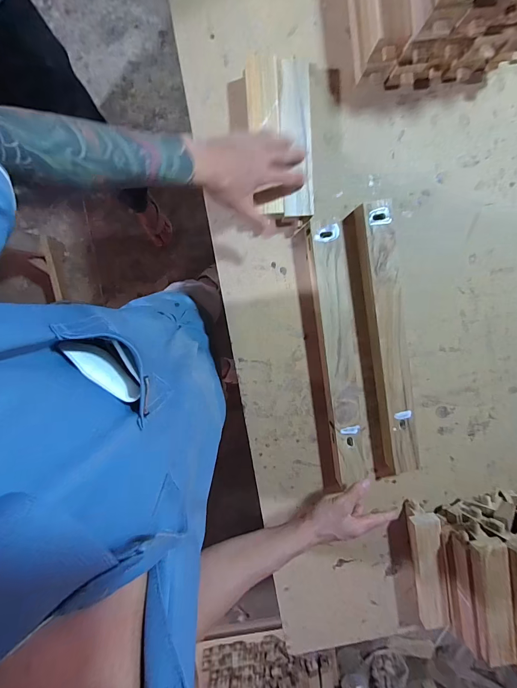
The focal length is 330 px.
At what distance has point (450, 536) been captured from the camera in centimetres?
57.1

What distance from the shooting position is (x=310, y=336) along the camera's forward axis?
0.577 meters

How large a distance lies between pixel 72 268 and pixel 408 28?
131.0 centimetres

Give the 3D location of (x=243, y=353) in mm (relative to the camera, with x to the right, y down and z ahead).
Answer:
(-26, 17, 576)

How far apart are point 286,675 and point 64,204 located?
6.816 feet

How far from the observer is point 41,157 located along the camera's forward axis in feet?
0.889

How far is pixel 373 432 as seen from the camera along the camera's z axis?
0.608m

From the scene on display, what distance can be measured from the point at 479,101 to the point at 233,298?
509 millimetres

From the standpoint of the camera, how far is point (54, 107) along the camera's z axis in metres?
0.700

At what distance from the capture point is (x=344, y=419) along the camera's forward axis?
55.5 cm

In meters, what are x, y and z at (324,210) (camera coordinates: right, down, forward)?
(0.110, -0.223, 0.550)

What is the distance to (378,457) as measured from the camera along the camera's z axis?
0.612 metres

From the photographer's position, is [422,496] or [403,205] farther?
[422,496]

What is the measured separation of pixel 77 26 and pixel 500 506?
187.9 centimetres

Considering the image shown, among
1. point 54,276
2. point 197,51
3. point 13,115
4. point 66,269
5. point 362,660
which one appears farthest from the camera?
point 362,660

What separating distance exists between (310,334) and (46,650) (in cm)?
50.0

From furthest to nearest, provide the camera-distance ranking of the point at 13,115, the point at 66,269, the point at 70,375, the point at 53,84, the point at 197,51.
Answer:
the point at 66,269, the point at 53,84, the point at 197,51, the point at 13,115, the point at 70,375

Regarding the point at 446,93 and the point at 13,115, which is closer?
the point at 13,115

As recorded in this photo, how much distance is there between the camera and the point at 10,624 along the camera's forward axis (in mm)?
111

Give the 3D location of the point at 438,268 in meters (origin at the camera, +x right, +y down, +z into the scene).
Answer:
(0.310, -0.131, 0.572)

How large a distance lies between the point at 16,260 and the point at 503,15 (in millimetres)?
1524

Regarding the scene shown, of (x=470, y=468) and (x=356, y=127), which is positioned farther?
(x=470, y=468)

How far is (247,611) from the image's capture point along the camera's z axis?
62.08 inches
